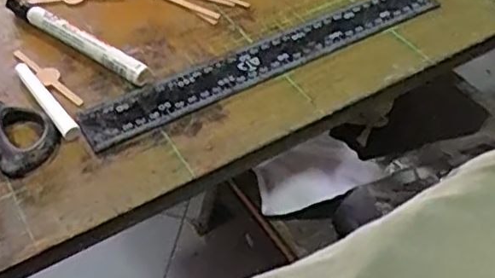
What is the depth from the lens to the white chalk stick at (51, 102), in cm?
43.1
